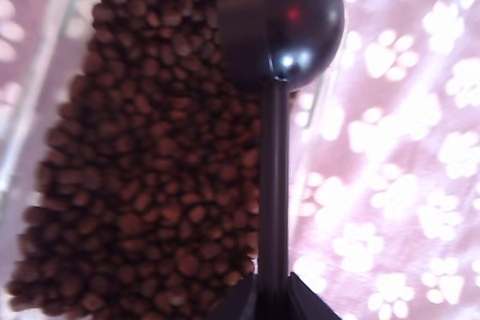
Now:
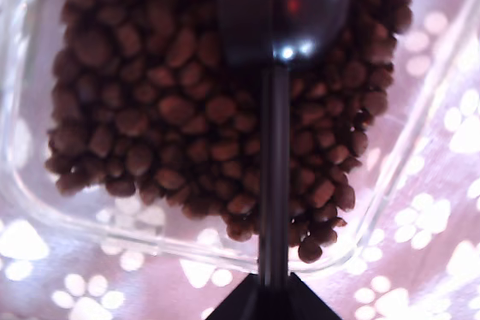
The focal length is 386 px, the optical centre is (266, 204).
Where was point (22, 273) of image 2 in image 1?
out of view
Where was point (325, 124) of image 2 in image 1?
[219, 252]
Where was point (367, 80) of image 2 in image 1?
[246, 220]
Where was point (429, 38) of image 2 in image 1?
[308, 189]
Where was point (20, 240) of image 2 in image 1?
out of view
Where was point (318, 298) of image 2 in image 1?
on the gripper
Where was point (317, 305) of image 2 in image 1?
on the gripper
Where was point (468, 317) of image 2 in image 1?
out of view
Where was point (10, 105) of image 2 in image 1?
out of view
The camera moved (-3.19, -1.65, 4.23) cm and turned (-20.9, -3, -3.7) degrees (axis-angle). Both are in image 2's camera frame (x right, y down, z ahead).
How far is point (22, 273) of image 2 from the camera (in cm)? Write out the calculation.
Same point in image 1: out of view, so can't triangulate
Estimated depth ≈ 17.9 cm
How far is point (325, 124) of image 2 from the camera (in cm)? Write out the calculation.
Same point in image 1: (219, 252)
Lens distortion: small
Corrected for the turn = (219, 252) rotated by (20.9, 3, 3.7) degrees = (240, 107)
Parallax in x = 240 − 325 = -85 px
Pixels from centre = 240 − 266 = -26 px
Depth = (focal length × move right − pixels from centre × move ahead) ÷ parallax = (386 × (-3.19) − (-26) × 4.23) ÷ (-85) = (-1231.34 − (-109.98)) ÷ (-85) = -1121.36 ÷ (-85) = 13.2 cm
